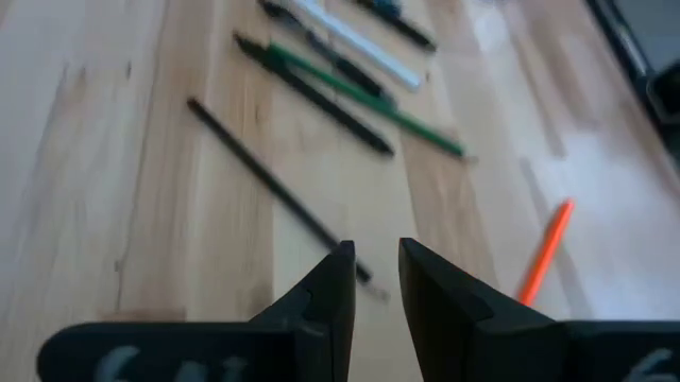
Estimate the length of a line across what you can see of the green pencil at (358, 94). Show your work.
Actual span ≈ 16.3 cm
Edge pixels: (270, 43), (464, 155)
Apparent span = √((464 − 270)² + (155 − 43)²) = 224 px
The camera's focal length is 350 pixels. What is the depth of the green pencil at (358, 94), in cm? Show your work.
Distance from the camera = focal length × actual span / apparent span = 350 × 16.3 / 224 = 25.5 cm
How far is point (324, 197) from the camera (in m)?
0.21
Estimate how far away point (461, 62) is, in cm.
29.1
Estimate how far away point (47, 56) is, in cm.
22.3
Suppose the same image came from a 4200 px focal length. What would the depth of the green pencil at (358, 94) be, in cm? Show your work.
Distance from the camera = focal length × actual span / apparent span = 4200 × 16.3 / 224 = 305.6 cm
